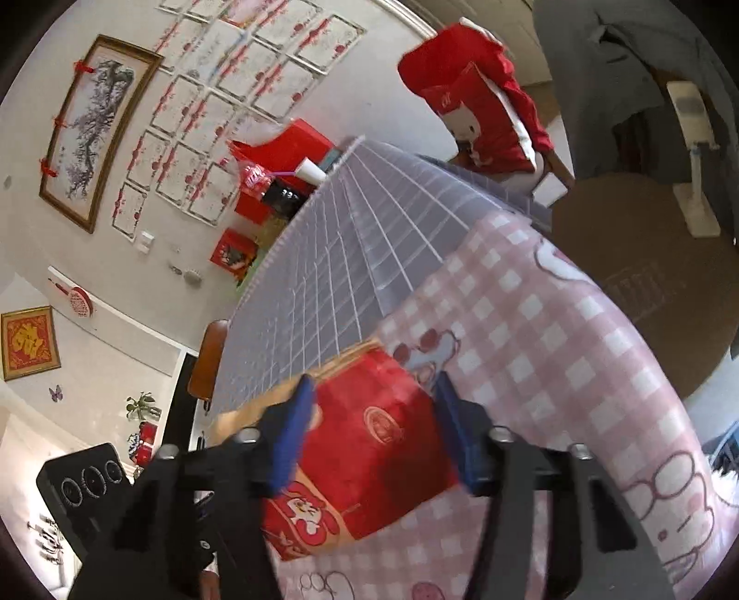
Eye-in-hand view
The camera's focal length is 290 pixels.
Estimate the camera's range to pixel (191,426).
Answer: ~122.2 cm
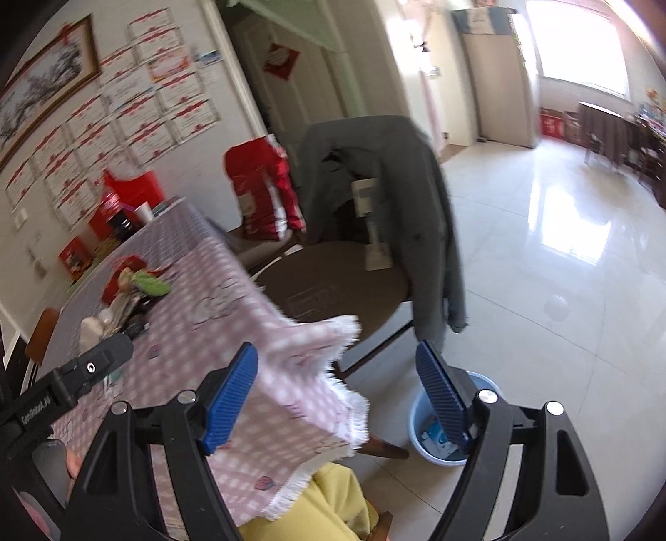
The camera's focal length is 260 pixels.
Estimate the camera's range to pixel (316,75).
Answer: ~164.4 cm
